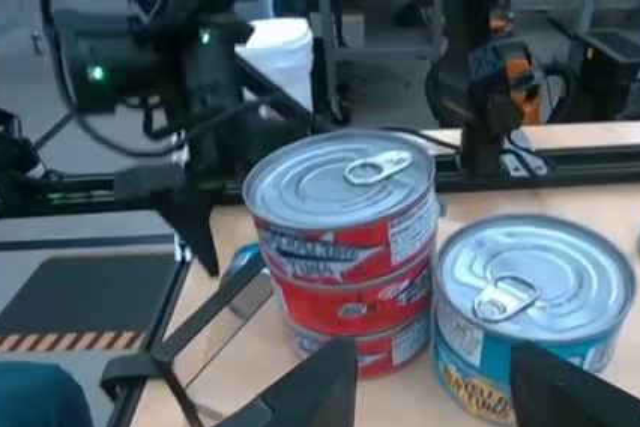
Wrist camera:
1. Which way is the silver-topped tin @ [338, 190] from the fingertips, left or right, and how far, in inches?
1.4 in to the left.
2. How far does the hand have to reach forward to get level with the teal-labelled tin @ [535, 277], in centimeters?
The teal-labelled tin @ [535, 277]: 10.1 cm.
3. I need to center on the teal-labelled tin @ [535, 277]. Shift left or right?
Right.
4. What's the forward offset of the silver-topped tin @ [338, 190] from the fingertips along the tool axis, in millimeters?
111 mm.
